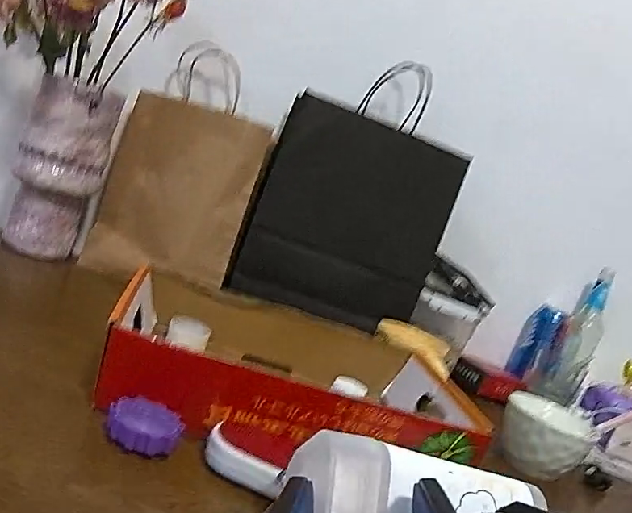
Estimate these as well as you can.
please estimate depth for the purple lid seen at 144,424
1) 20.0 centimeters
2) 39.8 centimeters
2
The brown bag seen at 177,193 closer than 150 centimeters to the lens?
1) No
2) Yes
2
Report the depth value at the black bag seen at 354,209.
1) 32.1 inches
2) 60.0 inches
1
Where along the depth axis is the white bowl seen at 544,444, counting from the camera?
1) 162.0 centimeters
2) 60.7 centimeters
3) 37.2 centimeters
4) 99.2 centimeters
2
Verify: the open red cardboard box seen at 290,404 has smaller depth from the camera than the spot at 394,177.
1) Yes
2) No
1
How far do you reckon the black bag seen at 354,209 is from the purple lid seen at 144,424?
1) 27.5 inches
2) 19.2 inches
2
